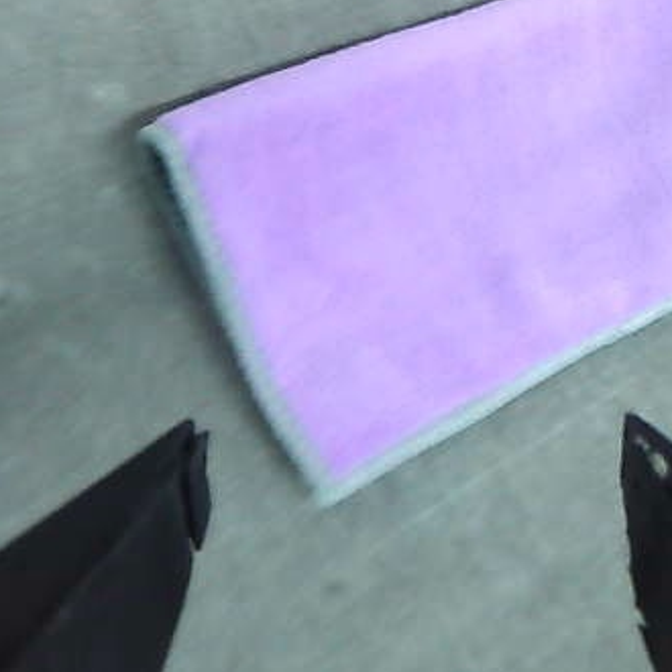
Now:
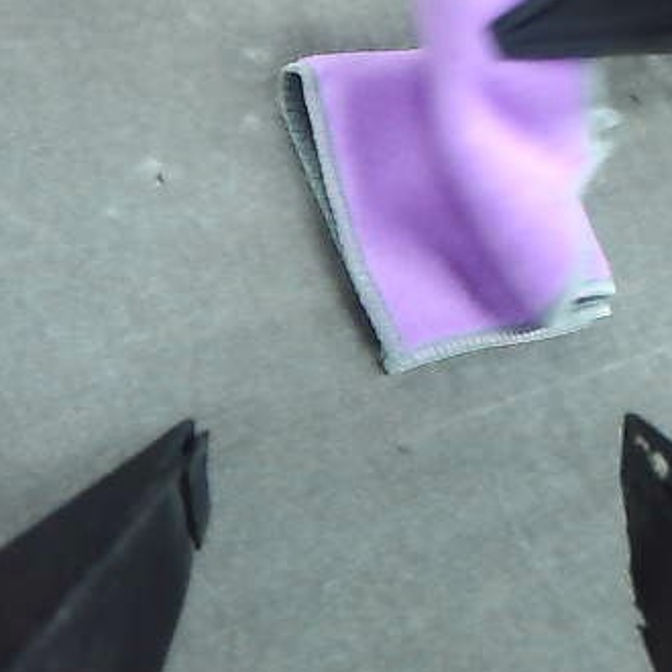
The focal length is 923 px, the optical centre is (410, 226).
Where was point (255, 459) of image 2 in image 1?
hidden
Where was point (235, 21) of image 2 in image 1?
[74, 44]
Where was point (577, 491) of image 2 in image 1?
[523, 589]
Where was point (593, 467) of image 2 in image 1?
[541, 555]
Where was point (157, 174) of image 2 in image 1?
out of view
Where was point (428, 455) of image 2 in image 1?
[358, 587]
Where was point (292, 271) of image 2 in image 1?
[182, 394]
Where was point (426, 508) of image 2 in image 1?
[359, 651]
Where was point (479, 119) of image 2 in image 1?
moved
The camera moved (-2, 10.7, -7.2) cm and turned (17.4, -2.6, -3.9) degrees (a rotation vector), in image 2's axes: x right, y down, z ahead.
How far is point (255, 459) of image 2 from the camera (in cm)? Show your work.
In image 1: hidden, so can't triangulate
Depth ≈ 27.9 cm
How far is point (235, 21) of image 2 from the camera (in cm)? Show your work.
In image 1: (74, 44)
Lens distortion: small
With the camera's turn undone = (74, 44) rotated by (-17.4, 2.6, 3.9) degrees = (129, 307)
Parallax in y = 307 - 21 = 286 px
Pixels from centre = 307 - 226 = 81 px
Depth = (focal length × move down - pixels from centre × move ahead) / parallax = (923 × 10.7 - 81 × (-7.2)) / 286 = (9876.1 - (-583.2)) / 286 = 10459.3 / 286 = 36.6 cm
